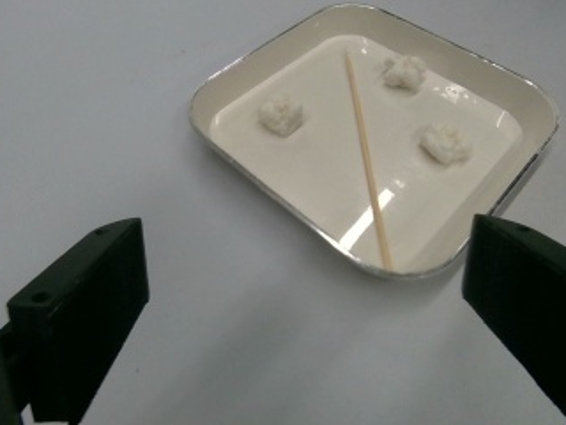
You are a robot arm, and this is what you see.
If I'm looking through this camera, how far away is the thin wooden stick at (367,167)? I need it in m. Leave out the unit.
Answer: 0.196
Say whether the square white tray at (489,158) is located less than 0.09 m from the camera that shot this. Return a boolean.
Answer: False
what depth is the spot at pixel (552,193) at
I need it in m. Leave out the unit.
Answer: 0.195
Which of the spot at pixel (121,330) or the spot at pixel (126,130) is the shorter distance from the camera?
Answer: spot at pixel (121,330)
